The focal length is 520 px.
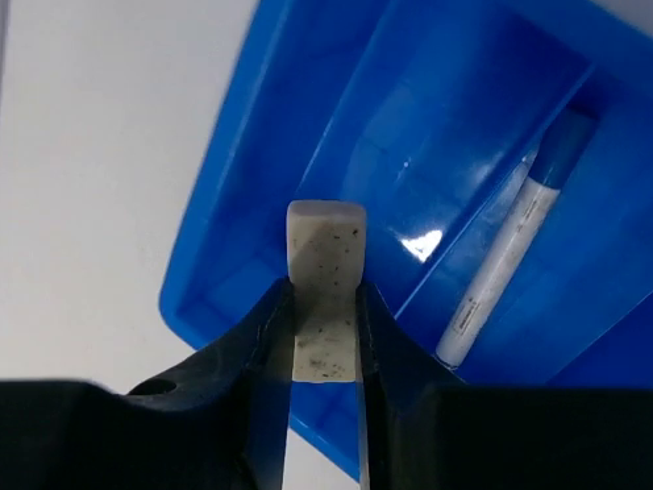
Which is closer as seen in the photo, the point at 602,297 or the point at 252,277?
the point at 602,297

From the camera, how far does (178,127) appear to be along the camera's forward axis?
304 mm

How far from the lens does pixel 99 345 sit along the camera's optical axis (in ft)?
1.451

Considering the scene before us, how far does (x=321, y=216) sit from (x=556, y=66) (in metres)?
0.128

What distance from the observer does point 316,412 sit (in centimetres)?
23.3

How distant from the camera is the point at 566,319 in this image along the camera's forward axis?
0.236 metres

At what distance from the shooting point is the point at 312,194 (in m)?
0.272

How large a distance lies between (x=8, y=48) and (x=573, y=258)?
1.212 ft

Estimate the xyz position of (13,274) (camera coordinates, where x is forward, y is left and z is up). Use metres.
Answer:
(0.460, 0.274, -0.026)

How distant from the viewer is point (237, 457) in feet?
0.238

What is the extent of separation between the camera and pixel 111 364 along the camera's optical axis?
44.6 cm

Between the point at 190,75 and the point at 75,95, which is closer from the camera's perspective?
the point at 190,75

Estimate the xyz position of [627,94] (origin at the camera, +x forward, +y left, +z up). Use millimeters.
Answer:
(187, -113, 57)

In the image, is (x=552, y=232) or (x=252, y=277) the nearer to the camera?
(x=552, y=232)

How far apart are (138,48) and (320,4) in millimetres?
170

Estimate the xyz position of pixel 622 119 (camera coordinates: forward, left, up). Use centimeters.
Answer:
(19.1, -11.4, 4.8)

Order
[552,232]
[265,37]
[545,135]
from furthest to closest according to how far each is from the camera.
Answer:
[552,232] > [545,135] > [265,37]

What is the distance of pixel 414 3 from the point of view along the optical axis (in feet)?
0.690

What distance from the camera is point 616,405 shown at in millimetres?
33

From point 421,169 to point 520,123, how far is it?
0.049 meters

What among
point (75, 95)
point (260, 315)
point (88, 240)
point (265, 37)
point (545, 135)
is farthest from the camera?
point (88, 240)

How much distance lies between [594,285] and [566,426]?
0.715 ft

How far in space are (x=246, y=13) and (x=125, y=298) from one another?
24.0 centimetres
